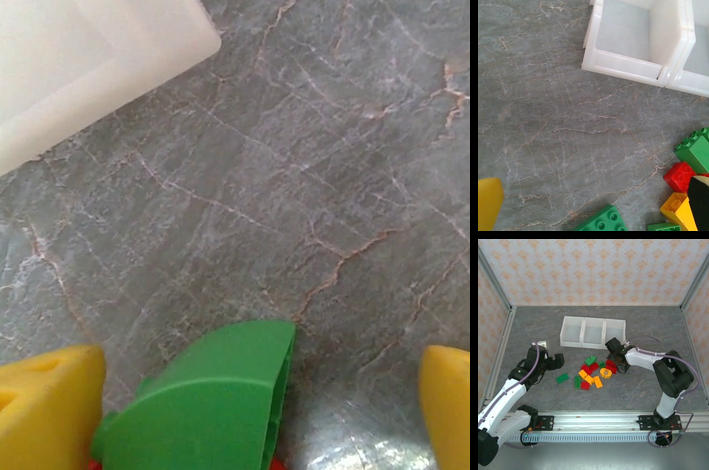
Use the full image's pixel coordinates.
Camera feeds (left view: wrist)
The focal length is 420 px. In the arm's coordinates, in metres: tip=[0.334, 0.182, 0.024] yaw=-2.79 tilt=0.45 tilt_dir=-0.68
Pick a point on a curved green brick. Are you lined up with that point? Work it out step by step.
Curved green brick: at (210, 400)
Spot straight below the gripper: (264, 366)
Gap right in the image ≈ -0.004 m
Gap up in the image ≈ 0.003 m
Image right, in the arm's axes = (cos(yaw), sin(yaw)) = (cos(-2.79), sin(-2.79)) = (-0.939, -0.344)
Image up, in the arm's axes = (-sin(yaw), cos(yaw)) = (0.344, -0.939)
Move = gap right × image right + gap up × image up = -0.004 × (-0.939, -0.344) + 0.003 × (0.344, -0.939) = (0.005, -0.001) m
Goal = tip + move = (0.334, 0.182) + (0.005, -0.001) = (0.339, 0.181) m
Length of the move = √(0.005² + (-0.001)²) = 0.005 m
Lined up (within 0.02 m)? 0.005 < 0.02, so yes
